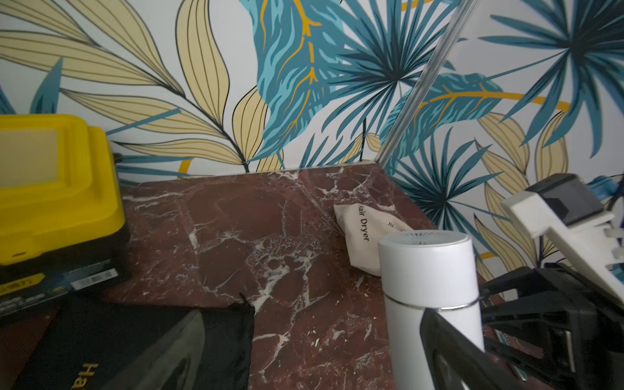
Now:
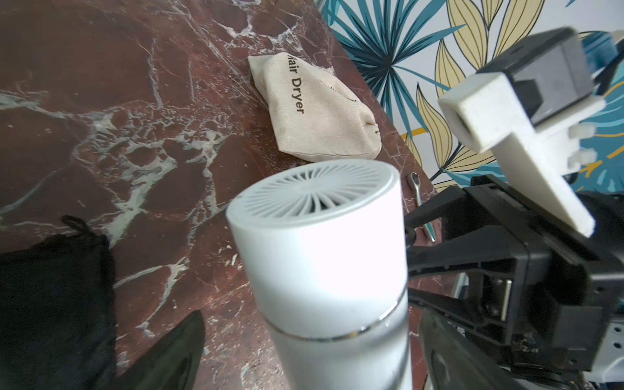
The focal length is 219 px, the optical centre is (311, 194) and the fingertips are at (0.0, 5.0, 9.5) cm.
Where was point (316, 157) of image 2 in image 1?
[377, 272]
